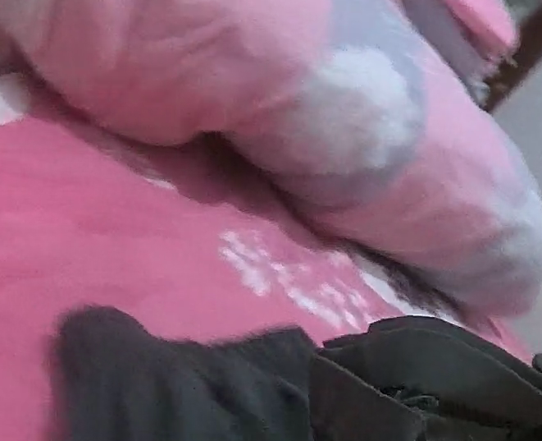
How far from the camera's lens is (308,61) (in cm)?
42.7

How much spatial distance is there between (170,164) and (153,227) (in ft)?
0.32

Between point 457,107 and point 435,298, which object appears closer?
point 457,107

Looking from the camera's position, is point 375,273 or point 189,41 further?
point 375,273

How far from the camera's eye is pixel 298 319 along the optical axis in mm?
377

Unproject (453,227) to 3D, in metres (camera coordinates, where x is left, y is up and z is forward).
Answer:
(-0.184, -0.005, 0.600)

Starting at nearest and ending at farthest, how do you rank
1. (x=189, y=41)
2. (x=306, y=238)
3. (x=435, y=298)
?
(x=189, y=41)
(x=306, y=238)
(x=435, y=298)

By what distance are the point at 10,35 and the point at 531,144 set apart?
5.458 feet

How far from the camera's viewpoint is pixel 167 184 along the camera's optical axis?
401mm

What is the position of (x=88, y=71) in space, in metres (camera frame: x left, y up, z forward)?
(0.118, 0.097, 0.372)

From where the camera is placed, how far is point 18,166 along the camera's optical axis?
0.30 meters

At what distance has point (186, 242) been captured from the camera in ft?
1.17

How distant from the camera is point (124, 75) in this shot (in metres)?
0.38

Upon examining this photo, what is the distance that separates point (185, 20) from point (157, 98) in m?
0.06

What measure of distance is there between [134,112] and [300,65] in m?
0.12

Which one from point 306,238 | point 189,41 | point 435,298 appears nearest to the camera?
point 189,41

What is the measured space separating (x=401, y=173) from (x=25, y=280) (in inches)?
14.69

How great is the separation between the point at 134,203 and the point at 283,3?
173 millimetres

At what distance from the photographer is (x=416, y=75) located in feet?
1.70

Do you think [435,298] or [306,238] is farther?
[435,298]

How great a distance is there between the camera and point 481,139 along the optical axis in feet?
1.94

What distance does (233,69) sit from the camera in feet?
1.33

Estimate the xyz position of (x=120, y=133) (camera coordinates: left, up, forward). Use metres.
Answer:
(0.104, 0.061, 0.411)
